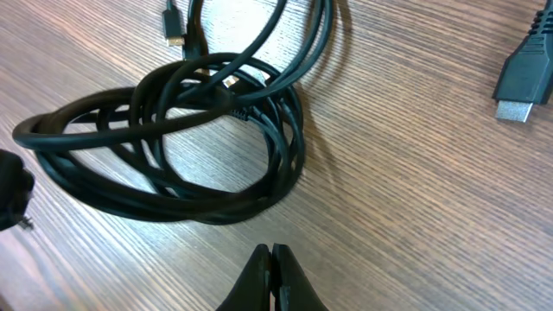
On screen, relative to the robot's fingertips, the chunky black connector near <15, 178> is higher.
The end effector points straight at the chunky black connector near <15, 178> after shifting 6.2 cm to the left and 3.8 cm up.
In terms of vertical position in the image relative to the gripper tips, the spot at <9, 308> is further down.
